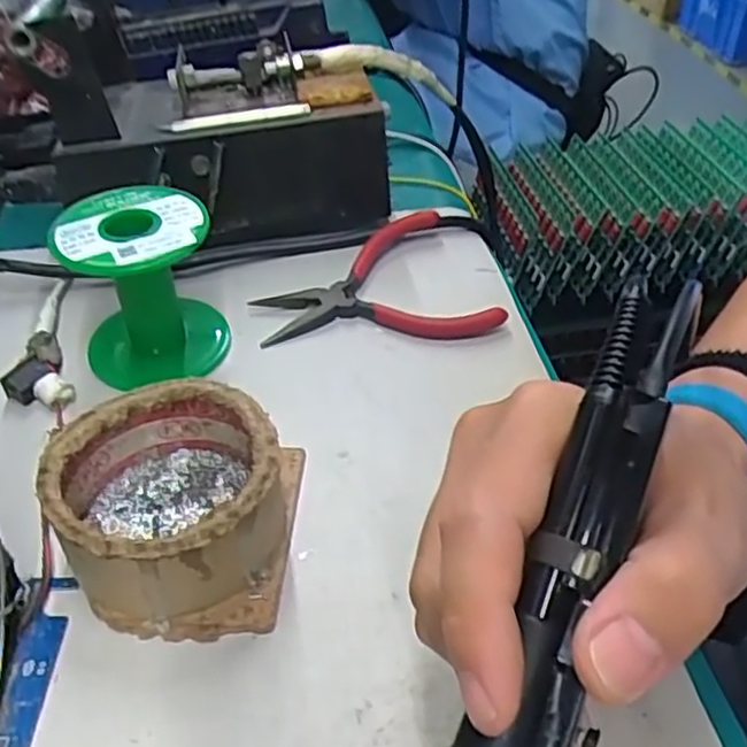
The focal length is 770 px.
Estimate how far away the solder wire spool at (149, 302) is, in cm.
36.8
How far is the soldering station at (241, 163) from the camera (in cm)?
45.8
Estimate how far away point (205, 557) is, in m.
0.27
